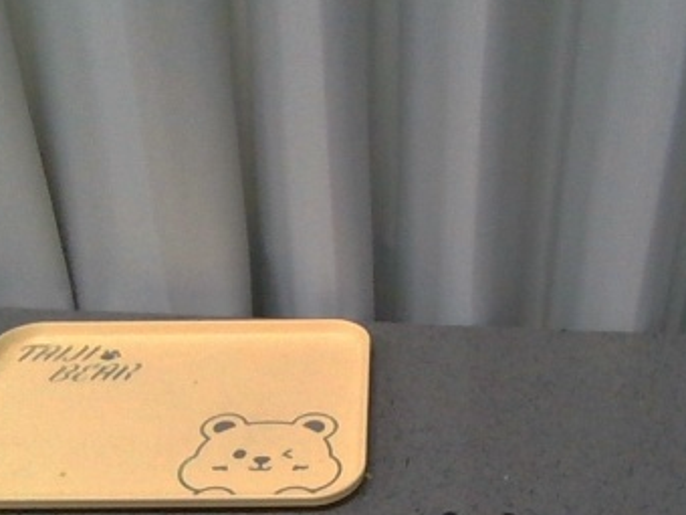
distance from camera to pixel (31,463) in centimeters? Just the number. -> 55.0
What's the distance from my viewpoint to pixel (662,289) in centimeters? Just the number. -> 69.9
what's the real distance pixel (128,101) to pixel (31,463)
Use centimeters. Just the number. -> 28.5
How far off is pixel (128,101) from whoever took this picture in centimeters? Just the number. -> 65.5
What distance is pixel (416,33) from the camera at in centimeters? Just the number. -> 65.6
